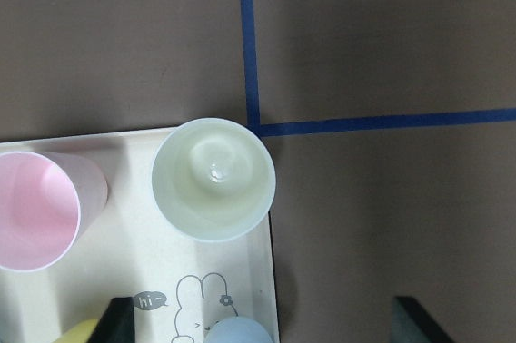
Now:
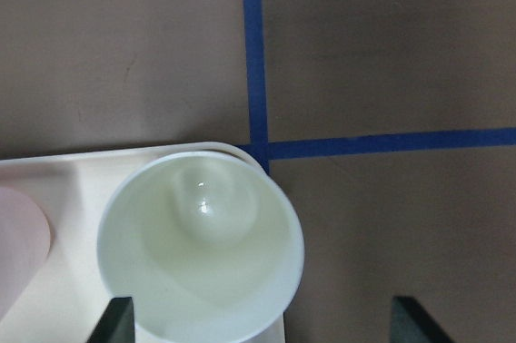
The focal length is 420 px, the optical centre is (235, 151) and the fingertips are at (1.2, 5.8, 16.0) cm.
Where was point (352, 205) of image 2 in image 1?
[321, 170]
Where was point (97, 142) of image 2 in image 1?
[140, 124]
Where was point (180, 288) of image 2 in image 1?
[198, 216]
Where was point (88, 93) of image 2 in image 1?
[135, 90]
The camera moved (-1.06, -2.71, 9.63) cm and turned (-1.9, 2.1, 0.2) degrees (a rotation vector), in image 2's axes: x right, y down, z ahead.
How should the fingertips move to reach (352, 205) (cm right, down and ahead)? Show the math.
Match in image 1: (321, 170)
Lens distortion: small
Corrected for the turn = (321, 170) rotated by (1.9, -2.1, -0.2) degrees = (305, 156)
Parallax in y = 156 − 205 = -49 px
Pixels from centre = 156 − 151 = 5 px
Depth = (focal length × move down − pixels from centre × move ahead) / parallax = (420 × (-2.71) − 5 × 9.63) / (-49) = (-1138.2 − 48.15) / (-49) = -1186.35 / (-49) = 24.2 cm
Right of the camera = (x − centre x) × depth / focal length = (352 − 235) × 24.2 / 420 = 6.7 cm
Down from the camera = (y − centre y) × depth / focal length = (205 − 151) × 24.2 / 420 = 3.1 cm
Offset = (right, down, depth) − fingertips = (6.7, 3.1, 24.2) − (1.2, 5.8, 16.0) = (5.5, -2.7, 8.2) cm
Between the fingers? no
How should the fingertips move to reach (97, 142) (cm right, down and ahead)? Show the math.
Match in image 1: (140, 124)
Lens distortion: small
Corrected for the turn = (140, 124) rotated by (1.9, -2.1, -0.2) degrees = (123, 110)
Parallax in y = 110 − 142 = -32 px
Pixels from centre = 110 − 151 = -41 px
Depth = (focal length × move down − pixels from centre × move ahead) / parallax = (420 × (-2.71) − (-41) × 9.63) / (-32) = (-1138.2 − (-394.83)) / (-32) = -743.37 / (-32) = 23.2 cm
Right of the camera = (x − centre x) × depth / focal length = (97 − 235) × 23.2 / 420 = -7.6 cm
Down from the camera = (y − centre y) × depth / focal length = (142 − 151) × 23.2 / 420 = -0.5 cm
Offset = (right, down, depth) − fingertips = (-7.6, -0.5, 23.2) − (1.2, 5.8, 16.0) = (-8.8, -6.3, 7.2) cm
Between the fingers? no
